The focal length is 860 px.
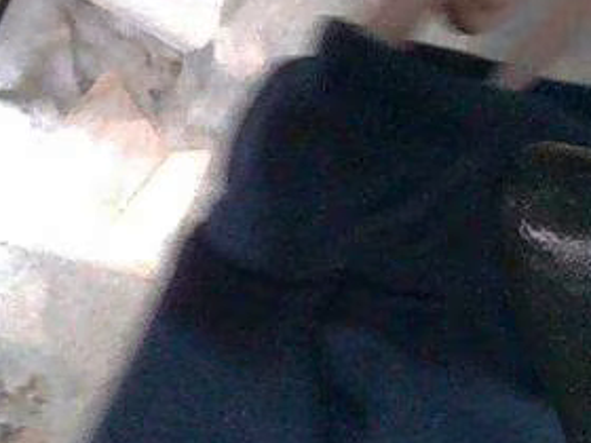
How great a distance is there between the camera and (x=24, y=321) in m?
1.155

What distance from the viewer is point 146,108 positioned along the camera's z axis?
1127 mm

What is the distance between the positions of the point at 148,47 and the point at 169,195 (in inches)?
8.96

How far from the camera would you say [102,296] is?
3.576 feet

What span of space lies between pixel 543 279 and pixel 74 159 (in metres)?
1.142

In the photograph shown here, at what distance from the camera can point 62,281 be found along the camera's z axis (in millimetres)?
1134

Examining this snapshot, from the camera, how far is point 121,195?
3.656 feet

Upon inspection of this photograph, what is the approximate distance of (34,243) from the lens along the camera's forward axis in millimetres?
1181

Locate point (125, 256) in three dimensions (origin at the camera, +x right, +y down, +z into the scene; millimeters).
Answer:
(-219, 45, 1084)

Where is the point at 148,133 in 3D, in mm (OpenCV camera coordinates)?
(-196, -116, 1114)

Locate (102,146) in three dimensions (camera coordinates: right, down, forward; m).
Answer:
(-0.269, -0.103, 1.157)

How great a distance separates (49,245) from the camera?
3.822 feet

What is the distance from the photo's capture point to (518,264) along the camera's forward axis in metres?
0.099

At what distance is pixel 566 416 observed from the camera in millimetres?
94
